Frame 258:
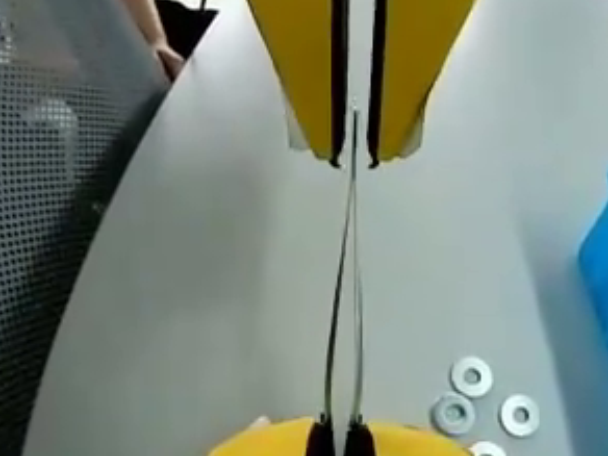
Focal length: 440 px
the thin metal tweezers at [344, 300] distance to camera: 165 mm
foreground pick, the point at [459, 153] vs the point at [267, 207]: the point at [267, 207]
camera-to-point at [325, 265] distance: 177 mm
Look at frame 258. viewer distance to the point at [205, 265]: 175 mm
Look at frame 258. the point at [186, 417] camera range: 133 mm
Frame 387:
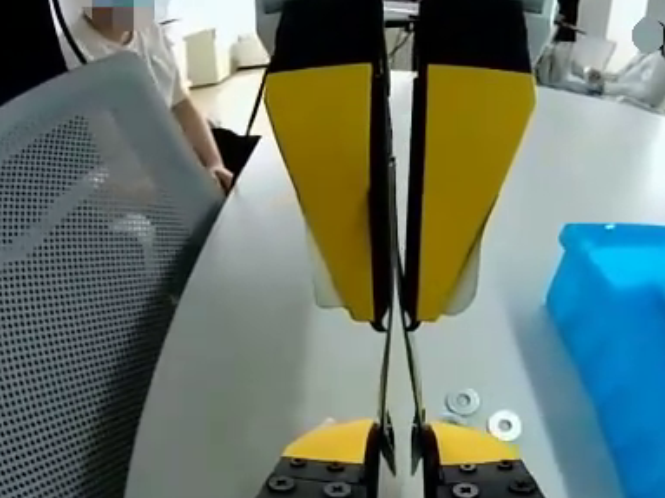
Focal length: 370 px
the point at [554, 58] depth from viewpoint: 1788 mm
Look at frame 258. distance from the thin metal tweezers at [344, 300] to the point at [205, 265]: 58 mm
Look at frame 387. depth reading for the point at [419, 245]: 60 mm
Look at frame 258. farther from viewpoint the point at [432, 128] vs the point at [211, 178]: the point at [432, 128]
